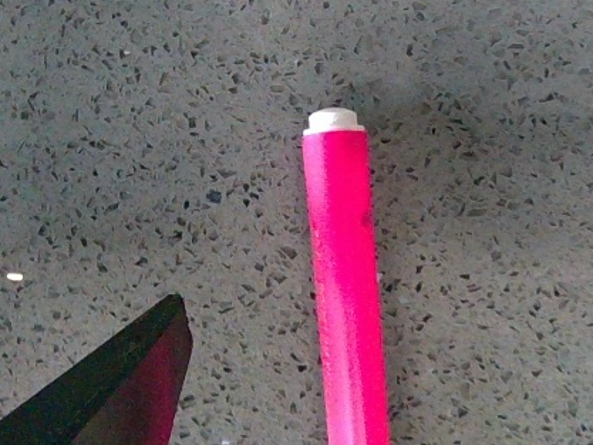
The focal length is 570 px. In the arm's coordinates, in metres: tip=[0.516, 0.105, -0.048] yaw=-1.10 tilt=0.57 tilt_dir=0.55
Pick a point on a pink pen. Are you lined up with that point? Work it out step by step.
Pink pen: at (337, 169)
Going straight down, the gripper lands at: (403, 284)
Error right in the picture: about -0.016 m
Error up in the picture: about 0.027 m
Picture right, in the arm's axes = (cos(yaw), sin(yaw)) = (cos(-1.10), sin(-1.10)) = (0.454, -0.891)
Picture up, in the arm's axes = (-sin(yaw), cos(yaw)) = (0.891, 0.454)
Move = error right * picture right + error up * picture up = -0.016 * (0.454, -0.891) + 0.027 * (0.891, 0.454) = (0.017, 0.027) m
New position = tip + move = (0.516, 0.105) + (0.017, 0.027) = (0.533, 0.132) m
Length of the move = sqrt(0.017^2 + 0.027^2) = 0.032 m
Lined up (within 0.02 m)? 0.032 >= 0.02, so no
